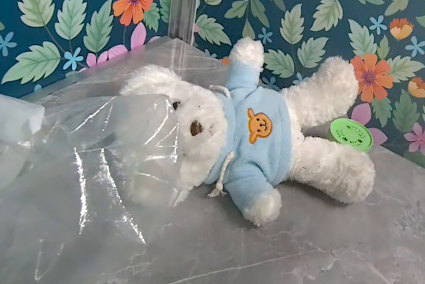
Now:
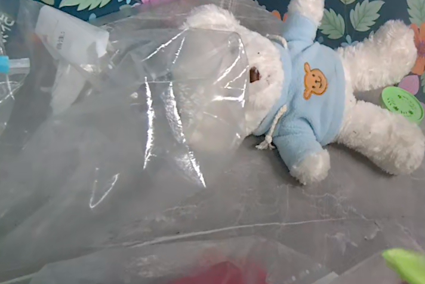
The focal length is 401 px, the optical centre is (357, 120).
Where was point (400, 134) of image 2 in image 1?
[348, 164]
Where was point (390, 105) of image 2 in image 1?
[338, 137]
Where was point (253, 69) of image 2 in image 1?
[194, 122]
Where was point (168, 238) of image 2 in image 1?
out of view
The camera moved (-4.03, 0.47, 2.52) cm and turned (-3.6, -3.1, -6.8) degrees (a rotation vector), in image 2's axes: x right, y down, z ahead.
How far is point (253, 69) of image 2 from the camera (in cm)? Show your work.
Match in image 1: (194, 122)
Lens distortion: small
Corrected for the turn = (194, 122) rotated by (3.6, 3.1, 6.8) degrees = (221, 79)
Shift in x = 221 - 253 = -32 px
Pixels from centre = 221 - 357 = -136 px
Depth = (focal length * move right - pixels from centre * move ahead) / shift = (401 * (-4.03) - (-136) * 2.52) / (-32) = (-1616.03 - (-342.72)) / (-32) = -1273.31 / (-32) = 39.8 cm
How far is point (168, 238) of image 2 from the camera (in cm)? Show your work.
Match in image 1: out of view, so can't triangulate
Depth by eye: about 35.9 cm
